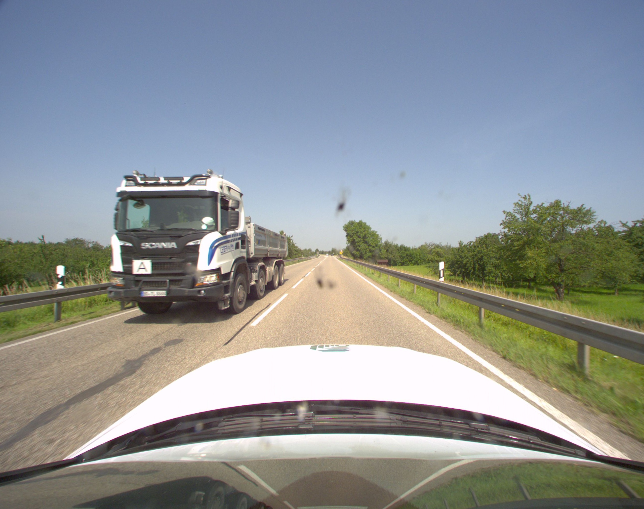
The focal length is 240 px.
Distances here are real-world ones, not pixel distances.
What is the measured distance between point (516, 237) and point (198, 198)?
26.4 metres

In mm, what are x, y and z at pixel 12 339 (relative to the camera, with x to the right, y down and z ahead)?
(-5882, 1593, 4514)

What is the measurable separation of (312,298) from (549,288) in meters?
40.4

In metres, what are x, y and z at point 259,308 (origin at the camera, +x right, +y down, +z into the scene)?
(-1.93, 1.55, 6.88)

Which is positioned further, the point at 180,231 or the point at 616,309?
the point at 616,309

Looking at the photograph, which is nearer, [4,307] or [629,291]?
[4,307]

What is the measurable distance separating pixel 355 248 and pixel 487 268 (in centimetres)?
2849

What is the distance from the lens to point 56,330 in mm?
5055

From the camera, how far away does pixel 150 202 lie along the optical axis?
6.18 m

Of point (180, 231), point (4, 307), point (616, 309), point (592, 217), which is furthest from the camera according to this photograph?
point (592, 217)

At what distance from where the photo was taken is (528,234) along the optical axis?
22615 millimetres

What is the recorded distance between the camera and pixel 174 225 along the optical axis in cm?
655

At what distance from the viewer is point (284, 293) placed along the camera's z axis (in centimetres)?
927

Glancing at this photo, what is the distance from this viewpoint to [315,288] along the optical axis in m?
10.6

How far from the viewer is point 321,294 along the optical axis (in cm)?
910

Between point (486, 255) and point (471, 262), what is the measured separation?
2112mm

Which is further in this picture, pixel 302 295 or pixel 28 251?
pixel 28 251

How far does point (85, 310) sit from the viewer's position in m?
7.73

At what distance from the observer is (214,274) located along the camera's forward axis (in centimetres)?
607

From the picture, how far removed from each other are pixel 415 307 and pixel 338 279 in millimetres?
7763

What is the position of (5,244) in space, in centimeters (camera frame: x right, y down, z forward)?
(-1148, -30, 862)

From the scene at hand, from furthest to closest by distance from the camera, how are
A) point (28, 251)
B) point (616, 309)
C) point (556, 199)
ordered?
1. point (28, 251)
2. point (556, 199)
3. point (616, 309)

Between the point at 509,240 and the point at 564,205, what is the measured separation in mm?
5324
